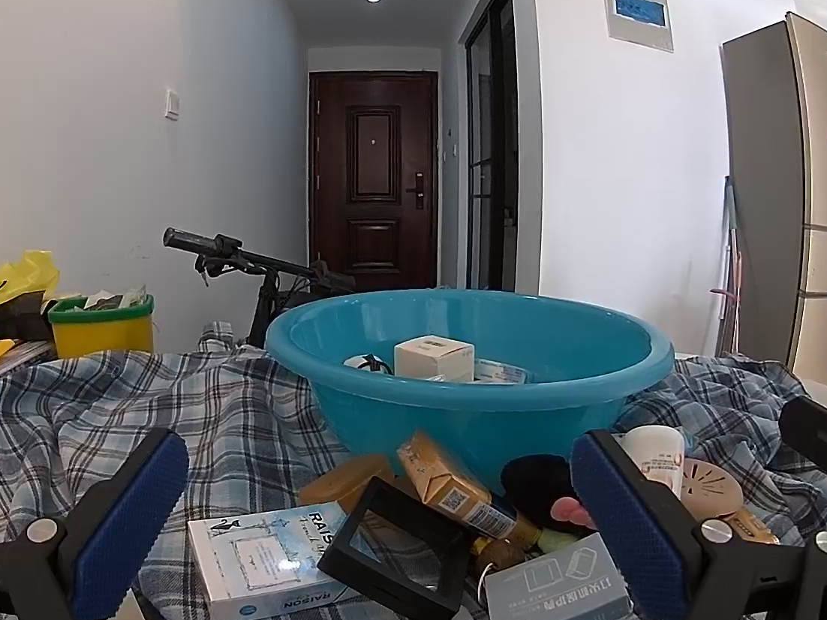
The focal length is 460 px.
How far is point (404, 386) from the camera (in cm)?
24.1
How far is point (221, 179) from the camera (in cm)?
182.1
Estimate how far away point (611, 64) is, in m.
1.458
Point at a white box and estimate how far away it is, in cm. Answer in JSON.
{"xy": [428, 358], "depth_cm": 43.0}
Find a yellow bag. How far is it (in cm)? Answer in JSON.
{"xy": [33, 273], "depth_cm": 49.6}
